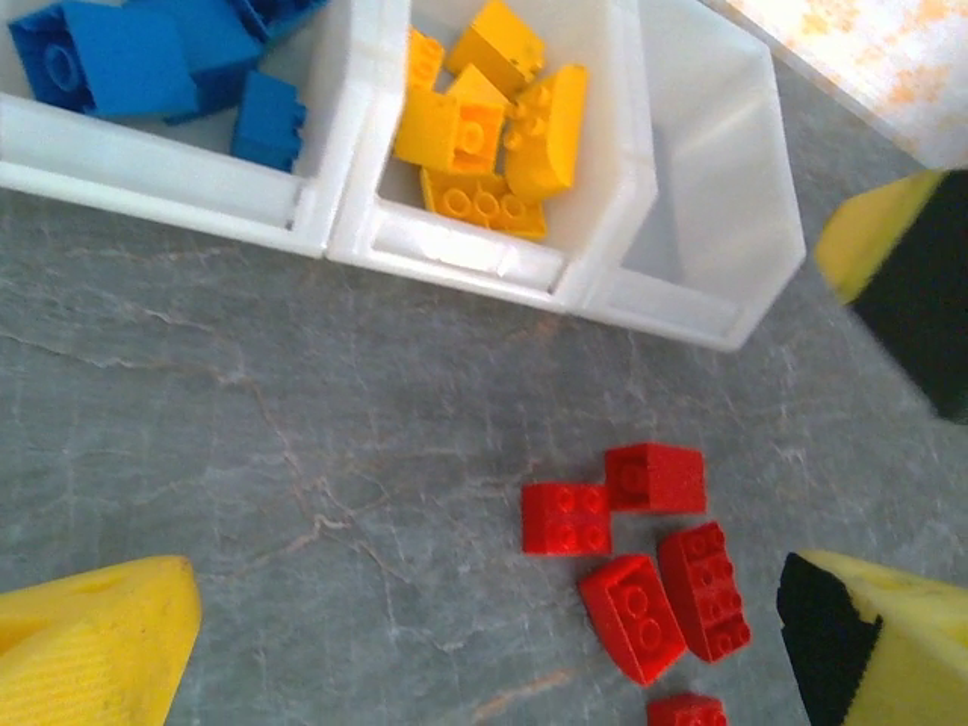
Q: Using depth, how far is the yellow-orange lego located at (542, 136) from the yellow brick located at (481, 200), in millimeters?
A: They're about 41 mm apart.
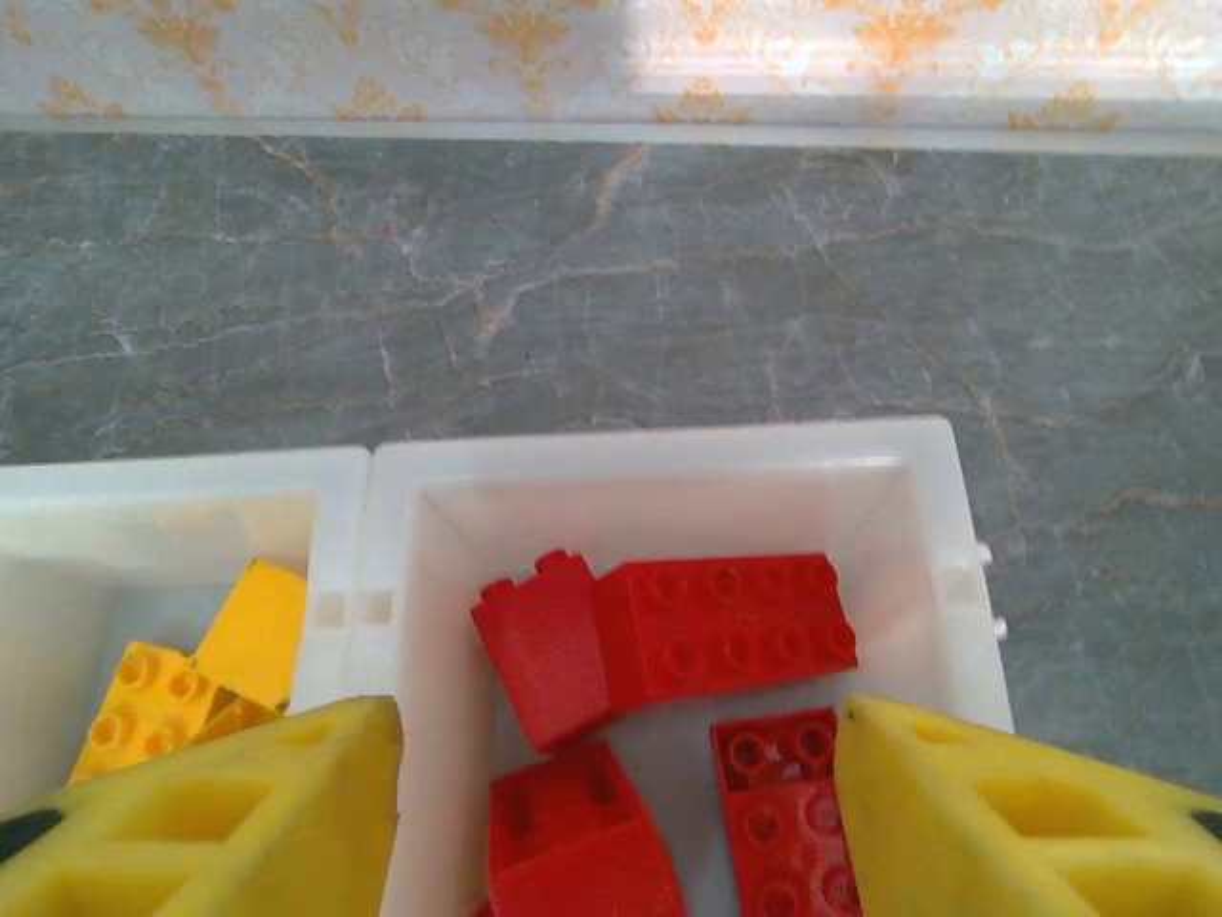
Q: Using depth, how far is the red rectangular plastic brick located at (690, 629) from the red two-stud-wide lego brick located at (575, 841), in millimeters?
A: They're about 51 mm apart.
